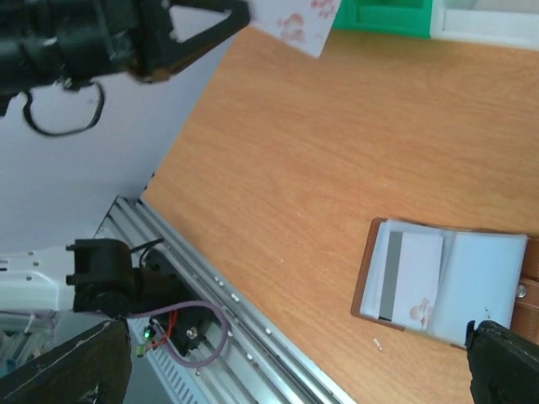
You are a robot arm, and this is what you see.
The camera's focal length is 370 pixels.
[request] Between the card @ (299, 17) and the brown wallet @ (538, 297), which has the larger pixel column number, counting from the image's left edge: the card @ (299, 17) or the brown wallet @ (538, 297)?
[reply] the brown wallet
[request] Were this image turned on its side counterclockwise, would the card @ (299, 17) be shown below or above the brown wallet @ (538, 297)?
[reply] below
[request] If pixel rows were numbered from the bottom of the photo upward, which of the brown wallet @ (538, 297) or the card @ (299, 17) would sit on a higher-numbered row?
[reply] the card
